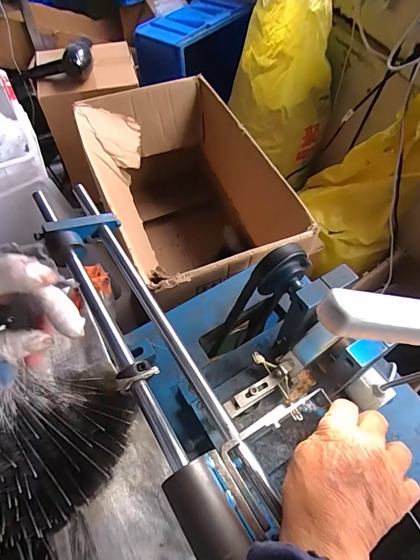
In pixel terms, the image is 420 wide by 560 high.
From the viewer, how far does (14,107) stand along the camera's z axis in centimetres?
89.5

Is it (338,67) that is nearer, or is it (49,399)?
(49,399)

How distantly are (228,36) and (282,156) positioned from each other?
0.491 m

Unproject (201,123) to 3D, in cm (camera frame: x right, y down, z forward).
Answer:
(-2.1, -39.8, 90.4)

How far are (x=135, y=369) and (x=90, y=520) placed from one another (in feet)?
0.580

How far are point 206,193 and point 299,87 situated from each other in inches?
14.39

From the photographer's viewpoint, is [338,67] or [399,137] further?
[338,67]

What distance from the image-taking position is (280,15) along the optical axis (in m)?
0.812

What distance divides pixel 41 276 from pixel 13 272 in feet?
0.039

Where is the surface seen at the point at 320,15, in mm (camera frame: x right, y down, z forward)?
(255, -610, 828)

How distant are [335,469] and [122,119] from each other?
81.8cm

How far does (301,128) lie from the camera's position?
105.5cm

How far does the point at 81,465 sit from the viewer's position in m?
0.339

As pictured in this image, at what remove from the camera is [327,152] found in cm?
113.9

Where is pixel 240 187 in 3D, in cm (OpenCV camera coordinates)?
(6.7, -20.2, 78.1)

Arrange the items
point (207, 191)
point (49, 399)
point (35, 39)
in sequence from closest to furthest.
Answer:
point (49, 399), point (207, 191), point (35, 39)

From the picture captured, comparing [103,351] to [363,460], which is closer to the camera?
[363,460]

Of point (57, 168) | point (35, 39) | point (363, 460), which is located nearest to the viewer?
point (363, 460)

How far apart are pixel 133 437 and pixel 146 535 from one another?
0.292ft

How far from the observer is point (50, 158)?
5.040 ft

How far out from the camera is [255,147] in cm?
74.4

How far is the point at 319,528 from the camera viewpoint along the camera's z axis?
0.224 m

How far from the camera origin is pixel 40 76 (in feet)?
3.526
